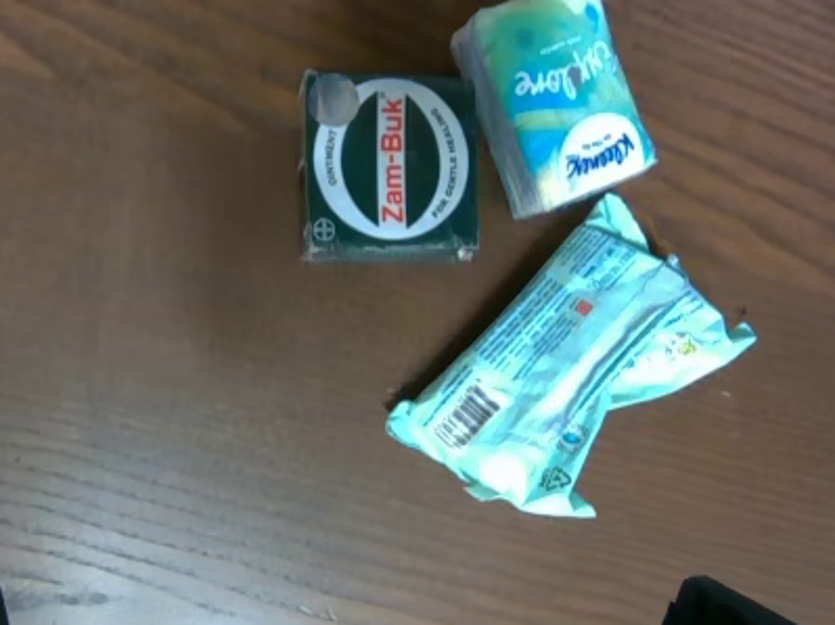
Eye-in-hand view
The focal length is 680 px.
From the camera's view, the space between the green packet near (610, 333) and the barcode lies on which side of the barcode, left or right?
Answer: right
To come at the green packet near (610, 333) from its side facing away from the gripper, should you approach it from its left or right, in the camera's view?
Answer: right
